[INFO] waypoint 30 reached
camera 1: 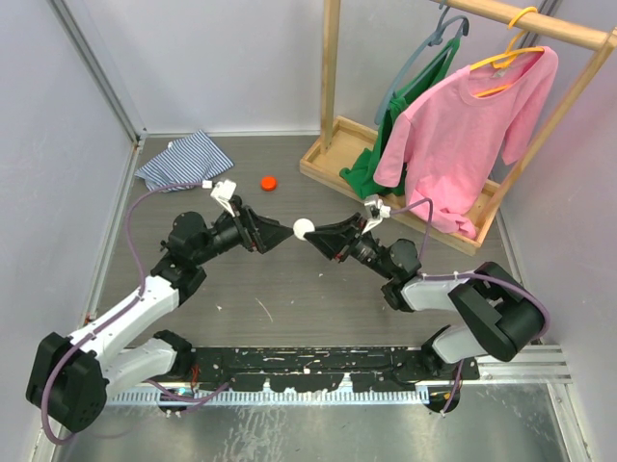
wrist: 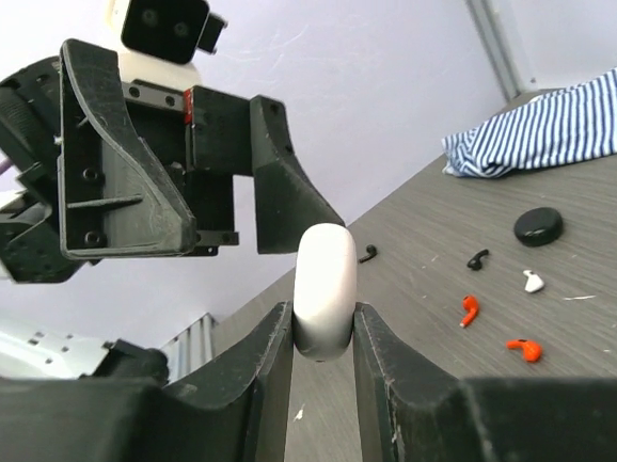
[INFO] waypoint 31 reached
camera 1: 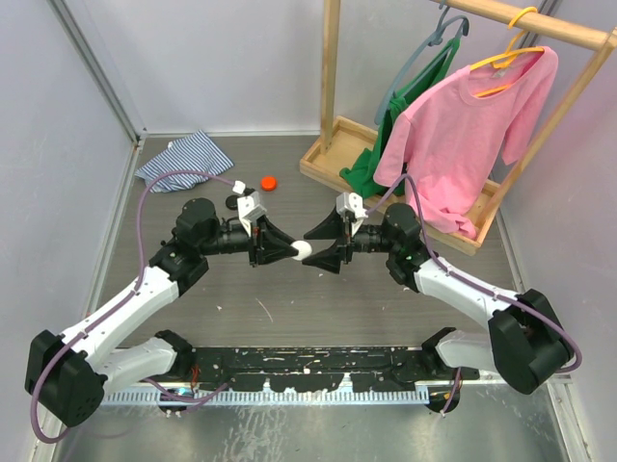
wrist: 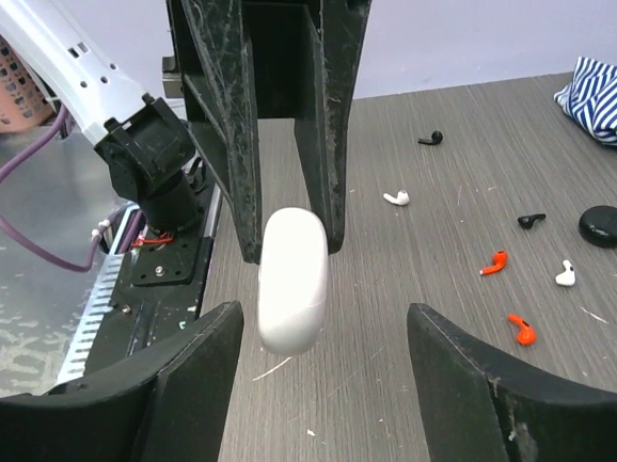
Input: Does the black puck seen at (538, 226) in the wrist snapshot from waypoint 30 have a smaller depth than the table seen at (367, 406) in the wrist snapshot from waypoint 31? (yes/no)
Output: No.
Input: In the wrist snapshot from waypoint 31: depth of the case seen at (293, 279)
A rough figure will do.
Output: 12 centimetres.
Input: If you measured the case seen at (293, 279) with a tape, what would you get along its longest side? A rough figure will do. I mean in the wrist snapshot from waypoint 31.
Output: 5 centimetres.
